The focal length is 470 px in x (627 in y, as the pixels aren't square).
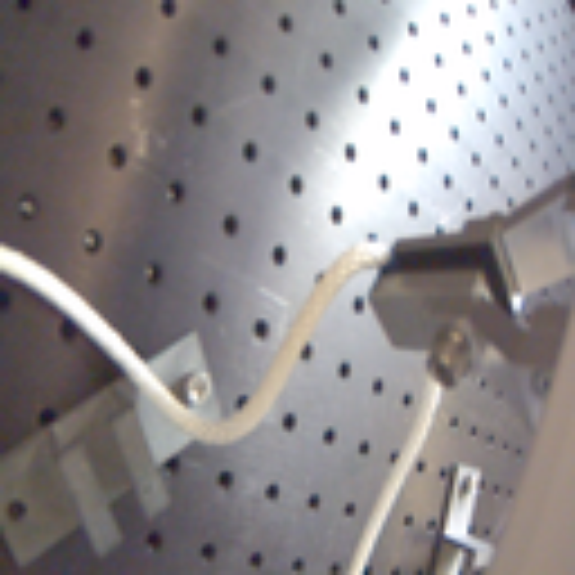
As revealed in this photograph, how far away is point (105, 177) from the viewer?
0.154m

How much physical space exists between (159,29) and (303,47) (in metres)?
0.067

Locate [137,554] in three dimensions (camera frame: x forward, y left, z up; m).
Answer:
(0.163, 0.059, -0.075)

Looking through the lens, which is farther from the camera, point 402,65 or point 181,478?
point 402,65

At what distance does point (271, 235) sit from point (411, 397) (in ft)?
0.365

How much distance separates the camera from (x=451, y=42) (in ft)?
0.865

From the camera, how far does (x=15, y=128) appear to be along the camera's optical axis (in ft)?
0.441

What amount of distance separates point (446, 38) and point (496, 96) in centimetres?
6.0

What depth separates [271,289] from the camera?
0.640 ft

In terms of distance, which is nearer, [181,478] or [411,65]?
[181,478]

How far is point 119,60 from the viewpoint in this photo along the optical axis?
0.154 meters

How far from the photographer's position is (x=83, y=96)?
0.147 meters

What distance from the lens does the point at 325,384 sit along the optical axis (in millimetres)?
213

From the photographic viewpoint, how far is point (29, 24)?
0.135 m

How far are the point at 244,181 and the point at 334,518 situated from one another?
127 mm

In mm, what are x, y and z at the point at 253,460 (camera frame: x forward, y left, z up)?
(192, 16, -53)

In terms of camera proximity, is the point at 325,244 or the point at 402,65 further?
the point at 402,65

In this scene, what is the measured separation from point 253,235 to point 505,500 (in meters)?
0.258

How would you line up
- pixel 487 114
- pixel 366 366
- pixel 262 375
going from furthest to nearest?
pixel 487 114 > pixel 366 366 > pixel 262 375

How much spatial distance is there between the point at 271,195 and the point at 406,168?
0.086 meters

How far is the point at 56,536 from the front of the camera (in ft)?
0.463

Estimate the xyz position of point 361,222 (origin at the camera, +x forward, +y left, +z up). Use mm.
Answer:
(223, -33, 25)

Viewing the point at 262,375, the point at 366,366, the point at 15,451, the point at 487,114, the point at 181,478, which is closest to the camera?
the point at 15,451
